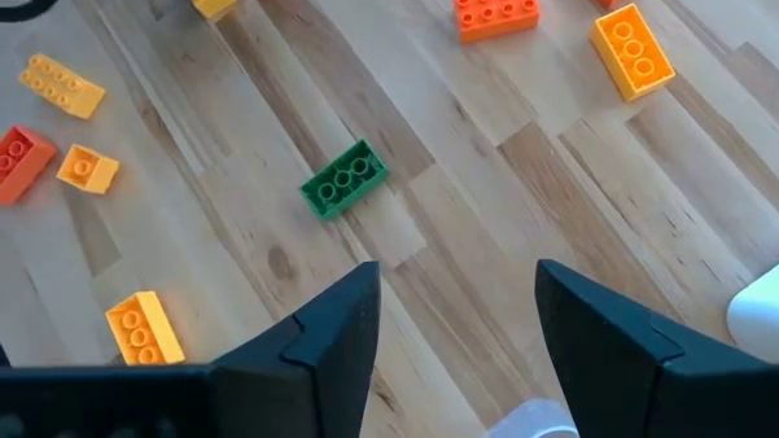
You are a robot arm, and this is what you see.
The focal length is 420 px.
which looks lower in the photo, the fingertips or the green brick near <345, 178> The fingertips.
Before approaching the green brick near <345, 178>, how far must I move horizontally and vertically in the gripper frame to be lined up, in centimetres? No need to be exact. Left by 7 cm / down by 4 cm.
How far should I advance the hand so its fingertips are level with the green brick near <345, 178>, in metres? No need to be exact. 0.22 m.
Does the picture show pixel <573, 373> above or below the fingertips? Below.
